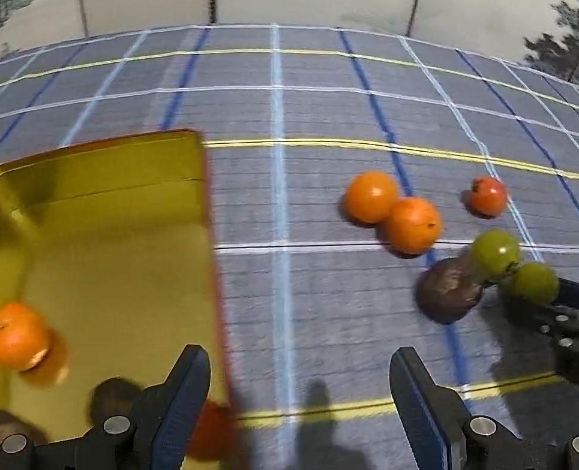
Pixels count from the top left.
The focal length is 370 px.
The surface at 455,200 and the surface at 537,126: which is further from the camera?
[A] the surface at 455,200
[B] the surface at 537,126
B

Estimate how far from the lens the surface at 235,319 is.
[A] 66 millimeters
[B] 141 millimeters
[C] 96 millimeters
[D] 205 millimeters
D

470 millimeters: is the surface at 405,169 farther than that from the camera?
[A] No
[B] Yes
A

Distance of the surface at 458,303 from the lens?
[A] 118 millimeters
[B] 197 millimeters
B

